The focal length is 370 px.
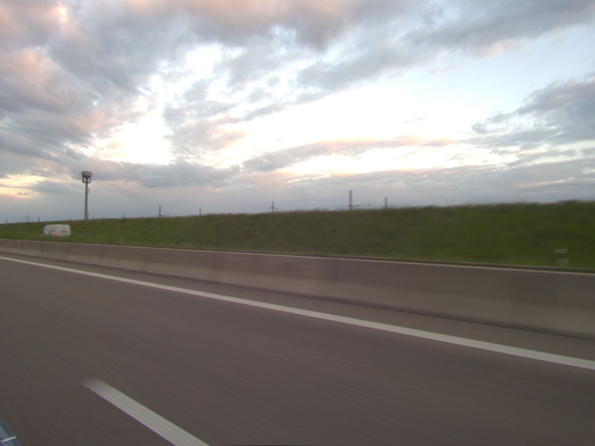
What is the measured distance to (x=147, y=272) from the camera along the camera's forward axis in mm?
11613

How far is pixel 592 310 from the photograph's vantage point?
510 centimetres

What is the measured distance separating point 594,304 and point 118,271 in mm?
12550

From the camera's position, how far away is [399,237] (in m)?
30.4

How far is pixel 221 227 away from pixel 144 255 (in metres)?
34.2

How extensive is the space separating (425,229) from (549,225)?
784 cm

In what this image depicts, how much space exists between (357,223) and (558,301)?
29492mm

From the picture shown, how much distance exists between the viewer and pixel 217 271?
969cm

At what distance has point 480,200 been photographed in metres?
31.3

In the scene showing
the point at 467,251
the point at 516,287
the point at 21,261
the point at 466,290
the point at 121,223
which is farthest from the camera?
the point at 121,223

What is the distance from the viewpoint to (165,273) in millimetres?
11036

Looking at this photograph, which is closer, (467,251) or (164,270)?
(164,270)

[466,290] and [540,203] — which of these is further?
[540,203]

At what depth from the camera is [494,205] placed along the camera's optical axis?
29915 millimetres

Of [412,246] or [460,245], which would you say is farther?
[412,246]

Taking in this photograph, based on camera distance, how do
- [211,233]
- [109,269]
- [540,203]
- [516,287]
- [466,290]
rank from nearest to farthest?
1. [516,287]
2. [466,290]
3. [109,269]
4. [540,203]
5. [211,233]

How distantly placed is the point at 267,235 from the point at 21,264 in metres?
25.8

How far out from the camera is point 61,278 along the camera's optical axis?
36.1 feet

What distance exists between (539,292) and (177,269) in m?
8.72

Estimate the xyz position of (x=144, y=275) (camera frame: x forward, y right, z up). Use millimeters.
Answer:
(11490, -4859, -1613)

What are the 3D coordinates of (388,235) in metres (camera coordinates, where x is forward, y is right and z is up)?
(31.42, 7.47, -0.97)

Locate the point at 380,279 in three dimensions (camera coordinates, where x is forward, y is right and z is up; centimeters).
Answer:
(693, 150, -100)

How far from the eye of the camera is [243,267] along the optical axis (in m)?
9.16
